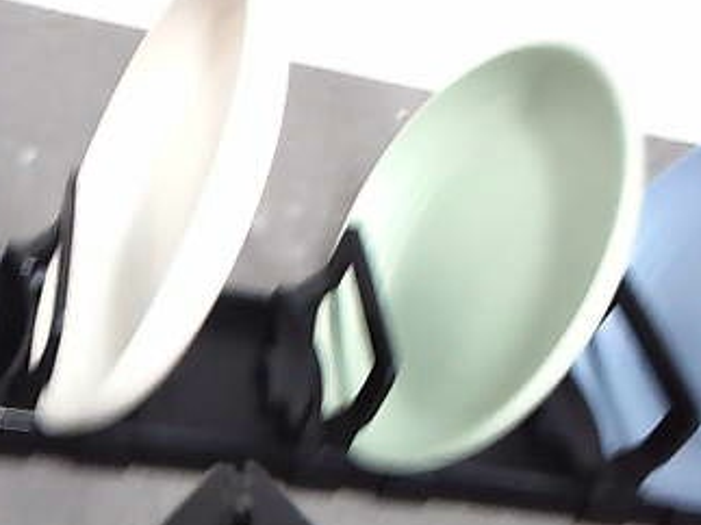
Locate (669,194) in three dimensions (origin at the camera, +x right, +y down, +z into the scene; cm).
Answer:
(17.1, -3.7, 56.3)

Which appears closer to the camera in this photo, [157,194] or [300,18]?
[157,194]

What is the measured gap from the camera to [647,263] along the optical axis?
22.22 inches

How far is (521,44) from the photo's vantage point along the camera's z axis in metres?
0.46

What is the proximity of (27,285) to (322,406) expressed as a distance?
149 mm

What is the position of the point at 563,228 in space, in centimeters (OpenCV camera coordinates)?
(8.8, -1.4, 42.9)

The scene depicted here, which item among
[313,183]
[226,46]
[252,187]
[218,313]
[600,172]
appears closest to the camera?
[252,187]

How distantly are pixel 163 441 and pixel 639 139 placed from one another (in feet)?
0.73

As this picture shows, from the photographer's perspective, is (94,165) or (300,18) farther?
(300,18)

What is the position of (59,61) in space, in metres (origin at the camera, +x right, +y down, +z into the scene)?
(-0.198, -0.138, 0.662)

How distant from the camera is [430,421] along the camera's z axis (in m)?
0.42

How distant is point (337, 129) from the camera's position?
0.72 meters

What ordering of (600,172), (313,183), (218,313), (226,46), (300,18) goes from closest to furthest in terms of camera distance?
(226,46) < (600,172) < (218,313) < (313,183) < (300,18)

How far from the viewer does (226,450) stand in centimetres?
42.5

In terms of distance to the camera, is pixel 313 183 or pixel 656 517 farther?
pixel 313 183

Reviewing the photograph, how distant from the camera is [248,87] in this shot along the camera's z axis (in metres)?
0.32

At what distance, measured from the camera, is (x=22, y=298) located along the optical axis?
1.447 feet

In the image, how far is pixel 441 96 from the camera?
0.50 meters

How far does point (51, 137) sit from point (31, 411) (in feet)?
0.81

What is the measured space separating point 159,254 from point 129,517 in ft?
0.37

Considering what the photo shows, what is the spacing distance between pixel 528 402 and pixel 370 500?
0.12 meters

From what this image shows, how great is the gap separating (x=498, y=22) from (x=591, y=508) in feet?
1.42

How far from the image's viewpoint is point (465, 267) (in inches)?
18.61
